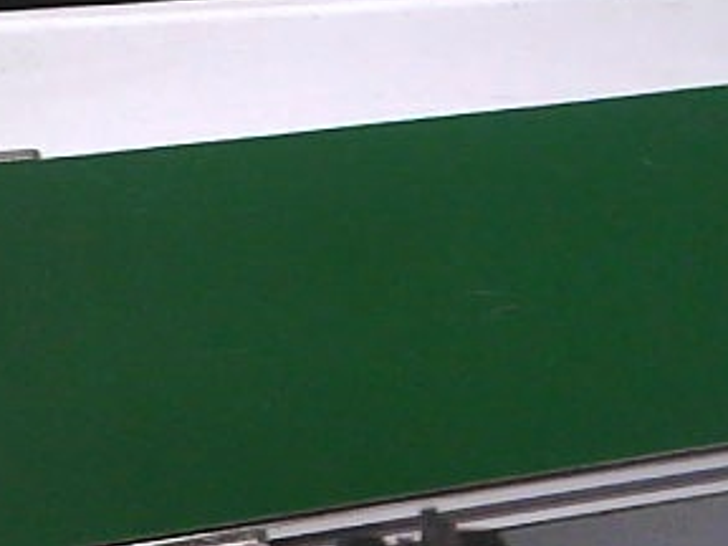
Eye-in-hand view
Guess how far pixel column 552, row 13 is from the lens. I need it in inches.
23.1 in

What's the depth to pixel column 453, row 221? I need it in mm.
391 mm

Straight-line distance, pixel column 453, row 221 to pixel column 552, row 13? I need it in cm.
23.0 cm

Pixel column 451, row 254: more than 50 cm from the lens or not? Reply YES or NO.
NO

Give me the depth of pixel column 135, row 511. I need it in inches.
12.4 in

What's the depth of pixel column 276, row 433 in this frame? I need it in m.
0.333 m

